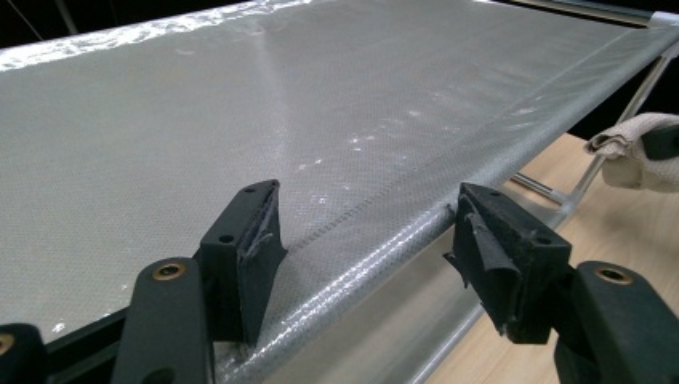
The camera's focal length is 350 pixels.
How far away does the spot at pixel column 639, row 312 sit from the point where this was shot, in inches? About 2.3 in.
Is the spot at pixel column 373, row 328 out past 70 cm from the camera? No.
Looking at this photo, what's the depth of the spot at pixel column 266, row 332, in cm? About 8.4 cm.
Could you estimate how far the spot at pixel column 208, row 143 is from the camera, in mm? About 217 mm.
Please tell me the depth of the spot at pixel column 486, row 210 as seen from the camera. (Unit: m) About 0.093 m.
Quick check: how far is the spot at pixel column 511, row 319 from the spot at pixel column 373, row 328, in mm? About 212 mm.
